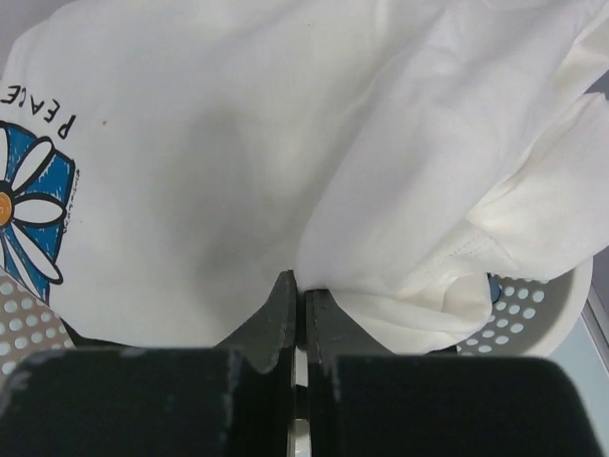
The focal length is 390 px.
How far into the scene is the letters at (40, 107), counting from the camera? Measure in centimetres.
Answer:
16
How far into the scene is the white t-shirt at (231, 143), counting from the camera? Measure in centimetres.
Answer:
16
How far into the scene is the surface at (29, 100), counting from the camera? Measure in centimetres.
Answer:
16
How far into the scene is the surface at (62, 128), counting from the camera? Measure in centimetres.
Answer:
16
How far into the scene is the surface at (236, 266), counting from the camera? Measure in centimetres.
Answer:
16
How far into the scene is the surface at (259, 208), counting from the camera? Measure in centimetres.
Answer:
16
